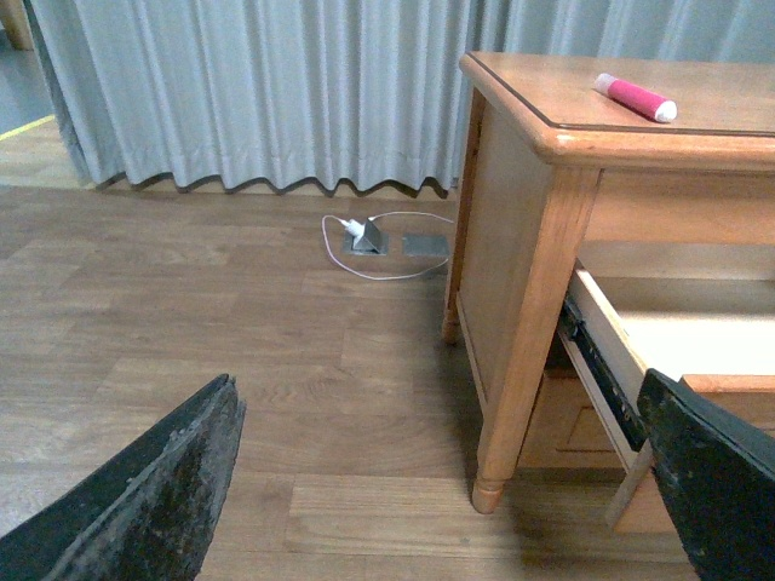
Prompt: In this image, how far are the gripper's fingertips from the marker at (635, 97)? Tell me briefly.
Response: The gap between the jaw tips and the marker at (635, 97) is about 38.7 cm.

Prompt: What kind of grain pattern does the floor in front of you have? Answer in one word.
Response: Wood

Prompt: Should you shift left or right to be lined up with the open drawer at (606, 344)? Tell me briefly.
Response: To center on the open drawer at (606, 344), the arm must translate right.

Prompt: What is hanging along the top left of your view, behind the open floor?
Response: It is a light grey curtain.

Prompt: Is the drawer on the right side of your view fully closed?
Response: No, the drawer is pulled open.

